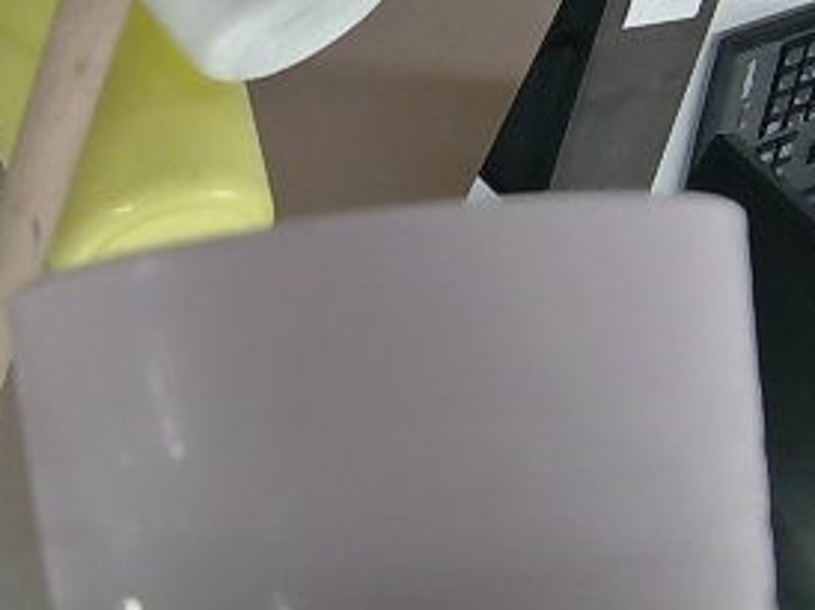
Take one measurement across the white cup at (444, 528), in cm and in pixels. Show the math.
Physical size: about 6.3 cm
Endpoints: (47, 558), (765, 505)
Size in pixels = sqrt((765 - 47)^2 + (558 - 505)^2) = 720 px
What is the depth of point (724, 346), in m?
0.116
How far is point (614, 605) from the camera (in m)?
0.106
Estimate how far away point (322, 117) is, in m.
0.565
